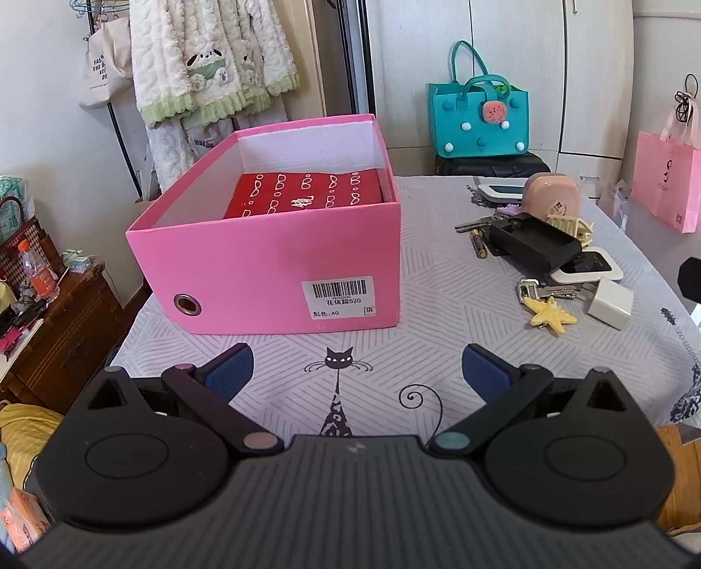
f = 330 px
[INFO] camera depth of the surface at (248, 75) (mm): 811
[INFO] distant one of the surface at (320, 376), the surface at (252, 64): surface at (252, 64)
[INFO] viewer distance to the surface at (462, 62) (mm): 869
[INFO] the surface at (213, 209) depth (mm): 370
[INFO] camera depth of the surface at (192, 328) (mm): 273
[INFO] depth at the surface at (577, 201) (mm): 316
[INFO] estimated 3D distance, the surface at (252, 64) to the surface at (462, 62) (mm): 668
